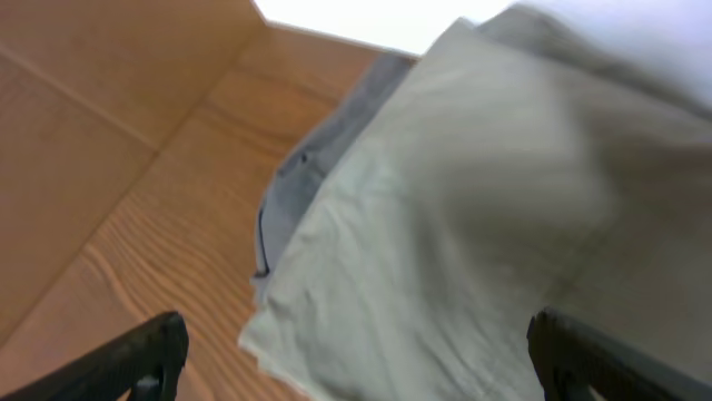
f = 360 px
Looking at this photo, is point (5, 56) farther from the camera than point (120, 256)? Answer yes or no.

no

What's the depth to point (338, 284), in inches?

That's 8.8 in.

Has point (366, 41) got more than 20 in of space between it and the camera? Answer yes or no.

no

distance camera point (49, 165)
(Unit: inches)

13.7 in, roughly.

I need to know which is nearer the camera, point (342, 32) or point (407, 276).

That's point (407, 276).

